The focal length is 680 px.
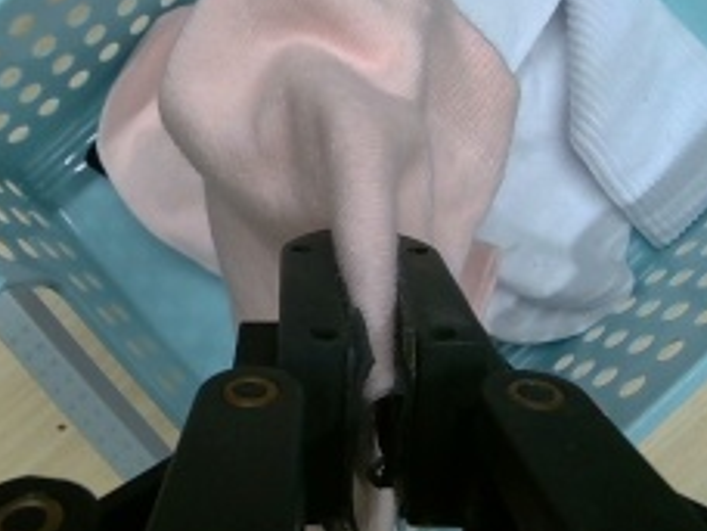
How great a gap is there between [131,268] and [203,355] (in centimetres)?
4.4

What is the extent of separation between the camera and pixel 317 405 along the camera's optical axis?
81 mm

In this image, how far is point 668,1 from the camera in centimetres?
27.5

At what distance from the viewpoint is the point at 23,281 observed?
188mm

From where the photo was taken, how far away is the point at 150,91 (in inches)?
9.71

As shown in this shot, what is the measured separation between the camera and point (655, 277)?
25.1 centimetres

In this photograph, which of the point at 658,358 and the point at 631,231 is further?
the point at 631,231

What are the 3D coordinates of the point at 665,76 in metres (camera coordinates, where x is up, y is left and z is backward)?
(0.072, -0.118, -0.265)

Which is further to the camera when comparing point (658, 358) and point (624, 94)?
point (624, 94)

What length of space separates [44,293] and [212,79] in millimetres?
147

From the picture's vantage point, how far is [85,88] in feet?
0.808

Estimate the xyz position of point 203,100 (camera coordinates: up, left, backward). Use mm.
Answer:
(31, 28, -123)

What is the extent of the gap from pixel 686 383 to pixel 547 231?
0.297 ft

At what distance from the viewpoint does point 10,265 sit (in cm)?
18.8

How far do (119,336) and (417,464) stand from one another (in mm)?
163

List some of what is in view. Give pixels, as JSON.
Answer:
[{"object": "pink cloth", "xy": [339, 82]}]

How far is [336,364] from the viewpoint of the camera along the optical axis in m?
0.080
